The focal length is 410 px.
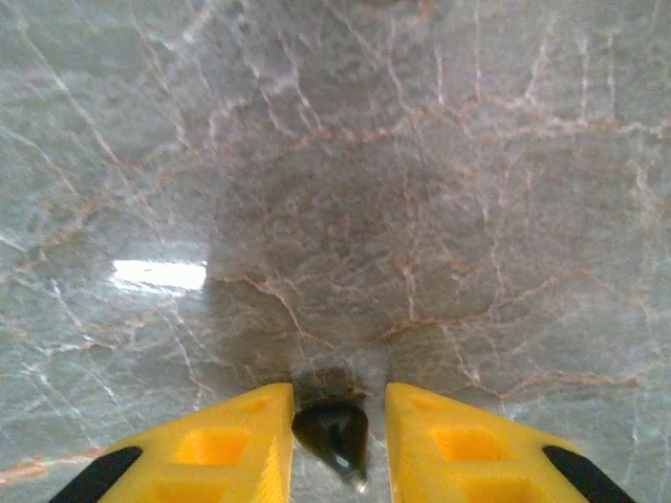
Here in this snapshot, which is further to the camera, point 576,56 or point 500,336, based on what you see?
point 500,336

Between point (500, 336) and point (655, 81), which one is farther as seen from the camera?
point (500, 336)

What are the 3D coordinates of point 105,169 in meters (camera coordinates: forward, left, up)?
(0.069, 0.040, 0.013)

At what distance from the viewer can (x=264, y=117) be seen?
65 mm

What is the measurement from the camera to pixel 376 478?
10.6 cm

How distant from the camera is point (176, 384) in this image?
91 millimetres

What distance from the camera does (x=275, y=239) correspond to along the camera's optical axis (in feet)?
0.246

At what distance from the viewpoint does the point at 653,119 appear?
0.066 m

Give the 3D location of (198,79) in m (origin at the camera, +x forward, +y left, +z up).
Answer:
(0.063, 0.022, 0.026)

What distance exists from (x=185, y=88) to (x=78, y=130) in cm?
2.0

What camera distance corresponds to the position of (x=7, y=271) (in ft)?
0.255

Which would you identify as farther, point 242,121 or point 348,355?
point 348,355

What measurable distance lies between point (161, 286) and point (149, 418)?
1.50 inches

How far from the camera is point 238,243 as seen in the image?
75mm

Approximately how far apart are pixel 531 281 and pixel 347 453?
52mm

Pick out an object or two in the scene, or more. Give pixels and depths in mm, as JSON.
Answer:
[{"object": "bud", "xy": [332, 434], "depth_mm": 87}]

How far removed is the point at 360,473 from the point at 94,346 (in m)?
0.064

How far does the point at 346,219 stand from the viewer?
73 mm
